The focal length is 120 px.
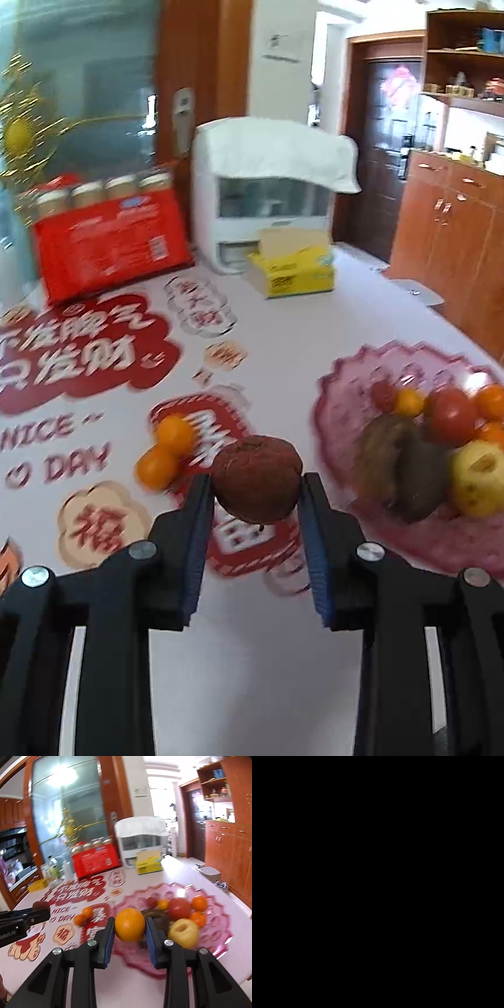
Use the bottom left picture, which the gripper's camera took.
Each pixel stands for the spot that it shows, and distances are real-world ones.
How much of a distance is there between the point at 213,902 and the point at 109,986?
308 mm

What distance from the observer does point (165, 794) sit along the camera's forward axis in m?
2.607

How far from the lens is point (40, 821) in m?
0.687

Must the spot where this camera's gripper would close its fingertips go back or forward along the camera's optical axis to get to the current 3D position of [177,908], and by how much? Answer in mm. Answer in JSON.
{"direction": "forward", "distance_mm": 129}

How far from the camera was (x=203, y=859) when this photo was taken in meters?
2.517

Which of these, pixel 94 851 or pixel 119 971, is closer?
pixel 119 971

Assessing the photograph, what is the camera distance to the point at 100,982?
0.569ft

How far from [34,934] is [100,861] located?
535mm

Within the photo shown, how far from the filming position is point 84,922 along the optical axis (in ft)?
1.107

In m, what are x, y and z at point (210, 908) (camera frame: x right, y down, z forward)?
(0.214, 0.063, 0.237)

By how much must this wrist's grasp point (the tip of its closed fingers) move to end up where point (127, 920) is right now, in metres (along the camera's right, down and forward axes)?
(-0.004, -0.011, -0.025)

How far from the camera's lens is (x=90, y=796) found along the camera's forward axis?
2.234 feet

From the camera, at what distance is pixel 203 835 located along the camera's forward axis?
229.4cm

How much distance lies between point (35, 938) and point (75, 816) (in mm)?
811

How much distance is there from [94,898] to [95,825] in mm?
573

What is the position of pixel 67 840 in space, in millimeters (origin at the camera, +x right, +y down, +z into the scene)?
(-441, -316, 785)

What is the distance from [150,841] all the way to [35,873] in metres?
1.963

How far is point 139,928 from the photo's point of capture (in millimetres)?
99

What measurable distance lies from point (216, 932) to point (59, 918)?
49.6 centimetres

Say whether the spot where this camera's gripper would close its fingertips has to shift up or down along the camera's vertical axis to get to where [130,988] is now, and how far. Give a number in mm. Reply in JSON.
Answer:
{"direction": "down", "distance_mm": 157}

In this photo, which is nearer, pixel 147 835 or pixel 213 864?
pixel 147 835

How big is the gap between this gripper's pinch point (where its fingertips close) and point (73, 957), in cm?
7.7

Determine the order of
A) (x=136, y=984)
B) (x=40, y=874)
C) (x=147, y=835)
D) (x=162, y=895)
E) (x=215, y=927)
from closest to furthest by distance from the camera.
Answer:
(x=136, y=984) → (x=215, y=927) → (x=162, y=895) → (x=147, y=835) → (x=40, y=874)

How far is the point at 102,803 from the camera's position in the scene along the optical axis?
709 millimetres

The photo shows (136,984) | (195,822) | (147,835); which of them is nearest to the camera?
(136,984)

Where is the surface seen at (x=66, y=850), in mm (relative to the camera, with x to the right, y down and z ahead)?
(-457, -249, 810)

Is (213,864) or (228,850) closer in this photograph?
(228,850)
